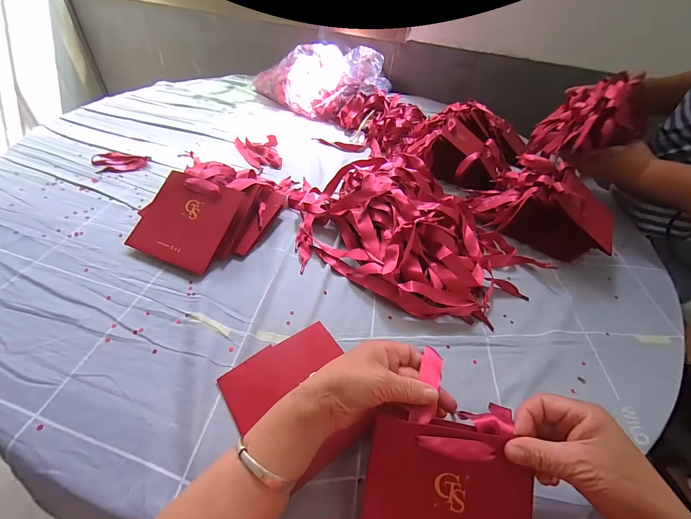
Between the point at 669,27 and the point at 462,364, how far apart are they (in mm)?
1153

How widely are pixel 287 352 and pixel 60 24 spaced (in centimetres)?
199.9

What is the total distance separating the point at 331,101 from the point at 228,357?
850 millimetres

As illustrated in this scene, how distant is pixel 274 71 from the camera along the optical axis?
3.269ft

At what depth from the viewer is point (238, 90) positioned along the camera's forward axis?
3.519 ft

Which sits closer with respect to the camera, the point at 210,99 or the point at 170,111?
the point at 170,111

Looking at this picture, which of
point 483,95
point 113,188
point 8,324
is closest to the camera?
point 8,324

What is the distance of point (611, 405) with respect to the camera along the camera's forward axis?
375mm

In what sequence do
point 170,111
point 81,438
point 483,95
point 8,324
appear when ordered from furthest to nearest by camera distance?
point 483,95, point 170,111, point 8,324, point 81,438

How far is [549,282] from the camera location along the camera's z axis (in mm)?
528

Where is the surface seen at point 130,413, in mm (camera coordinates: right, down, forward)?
(-222, 159, 307)

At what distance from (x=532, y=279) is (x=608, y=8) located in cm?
110.6

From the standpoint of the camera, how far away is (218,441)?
0.978 ft

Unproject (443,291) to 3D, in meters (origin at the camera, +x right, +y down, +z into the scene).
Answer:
(0.144, 0.047, 0.437)

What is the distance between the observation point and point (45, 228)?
1.584ft

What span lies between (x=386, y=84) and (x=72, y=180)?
3.774ft

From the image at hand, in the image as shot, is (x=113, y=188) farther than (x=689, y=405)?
No

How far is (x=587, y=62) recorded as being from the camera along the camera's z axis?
1.004 metres

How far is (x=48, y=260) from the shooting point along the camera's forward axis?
0.439m

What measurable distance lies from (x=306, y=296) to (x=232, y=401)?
166 mm

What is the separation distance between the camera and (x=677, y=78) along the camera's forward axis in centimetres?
73.7

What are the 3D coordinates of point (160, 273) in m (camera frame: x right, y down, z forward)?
(-0.275, 0.020, 0.442)
